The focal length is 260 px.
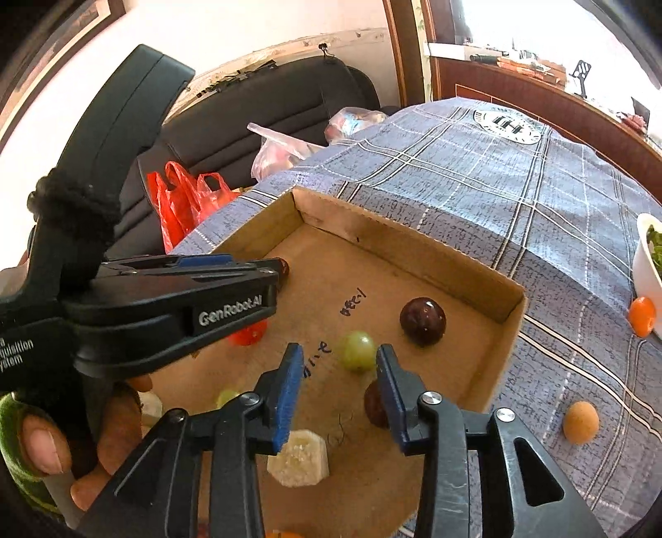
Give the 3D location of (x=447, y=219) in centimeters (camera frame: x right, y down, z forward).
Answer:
(8.7, -5.1, 18.3)

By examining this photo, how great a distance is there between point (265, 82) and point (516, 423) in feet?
3.803

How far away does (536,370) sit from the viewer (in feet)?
0.395

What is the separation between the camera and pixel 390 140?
0.304 m

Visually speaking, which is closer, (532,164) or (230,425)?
(230,425)

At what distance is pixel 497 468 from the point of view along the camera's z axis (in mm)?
47

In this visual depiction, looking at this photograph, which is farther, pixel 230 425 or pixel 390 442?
pixel 390 442

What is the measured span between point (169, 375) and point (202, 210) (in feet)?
2.046

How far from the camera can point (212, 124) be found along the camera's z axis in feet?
2.476

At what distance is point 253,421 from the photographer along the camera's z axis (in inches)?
2.79

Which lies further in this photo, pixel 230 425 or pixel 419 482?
pixel 419 482

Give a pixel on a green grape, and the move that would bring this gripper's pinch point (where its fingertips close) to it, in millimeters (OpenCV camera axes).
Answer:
[356,351], offset (9, 2, 13)

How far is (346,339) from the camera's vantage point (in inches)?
5.90

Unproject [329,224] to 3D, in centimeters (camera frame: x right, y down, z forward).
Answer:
(-0.7, -5.2, 21.3)

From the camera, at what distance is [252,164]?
2.826 feet

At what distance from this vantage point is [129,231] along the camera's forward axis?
2.545 ft

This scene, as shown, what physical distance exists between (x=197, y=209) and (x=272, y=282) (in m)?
0.910

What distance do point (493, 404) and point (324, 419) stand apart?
10.1 cm

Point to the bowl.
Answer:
(649,265)
